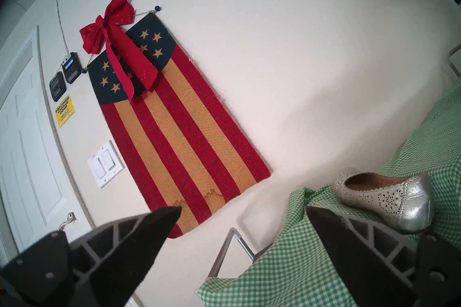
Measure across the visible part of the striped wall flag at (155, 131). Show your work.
Actual span ≈ 33.6 cm
Edge pixels: (122, 156), (213, 91)
Apparent span = √((213 - 122)² + (156 - 91)²) = 112 px
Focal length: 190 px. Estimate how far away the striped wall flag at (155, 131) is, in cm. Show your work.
Depth = focal length × actual span / apparent span = 190 × 33.6 / 112 = 57.0 cm
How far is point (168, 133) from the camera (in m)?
0.56
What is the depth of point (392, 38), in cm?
50.9
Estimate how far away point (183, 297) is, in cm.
51.6
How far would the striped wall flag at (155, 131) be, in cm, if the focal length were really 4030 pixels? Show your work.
Depth = focal length × actual span / apparent span = 4030 × 33.6 / 112 = 1209.0 cm
